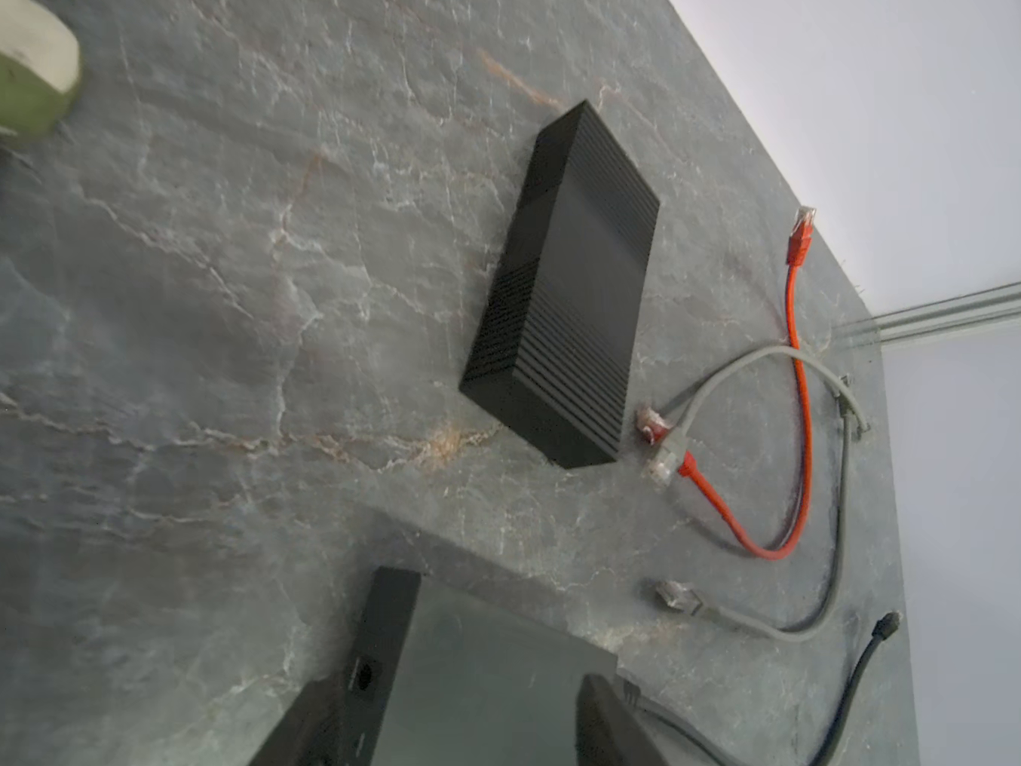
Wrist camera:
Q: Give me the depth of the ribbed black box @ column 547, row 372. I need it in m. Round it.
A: 0.19 m.
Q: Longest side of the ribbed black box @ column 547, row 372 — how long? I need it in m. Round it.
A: 0.14 m.
